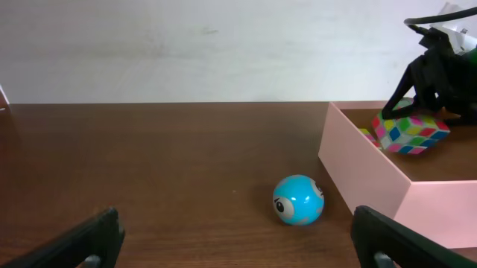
Q: What width must the gripper clear to close on the blue ball seen at (299, 199)?
(A) 24.7 cm (B) 5.6 cm (C) 51.6 cm (D) 11.8 cm
A: B
Q: Which object has the greater depth, the multicoloured puzzle cube seen at (410, 134) or the blue ball seen at (299, 199)?
(A) the blue ball (B) the multicoloured puzzle cube
A: B
